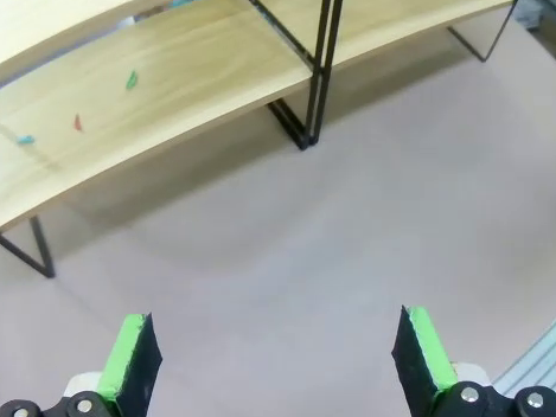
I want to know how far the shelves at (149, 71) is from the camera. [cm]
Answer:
47.3 cm
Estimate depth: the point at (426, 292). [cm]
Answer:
54.0 cm
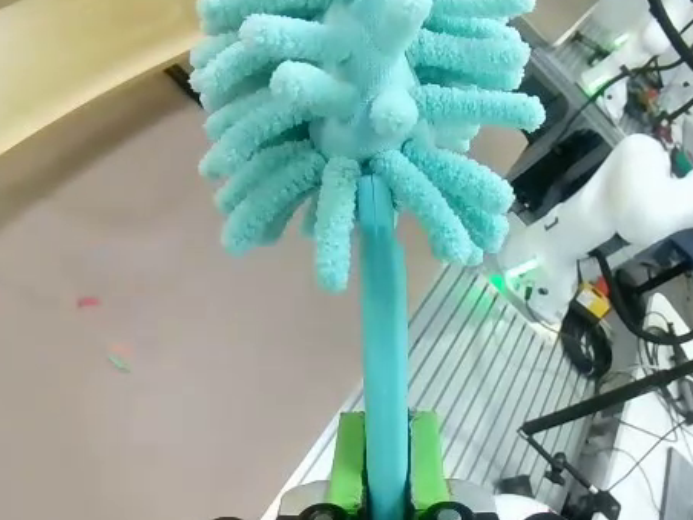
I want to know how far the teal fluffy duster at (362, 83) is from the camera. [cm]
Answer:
10.5 cm
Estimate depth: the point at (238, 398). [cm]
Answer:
60.9 cm
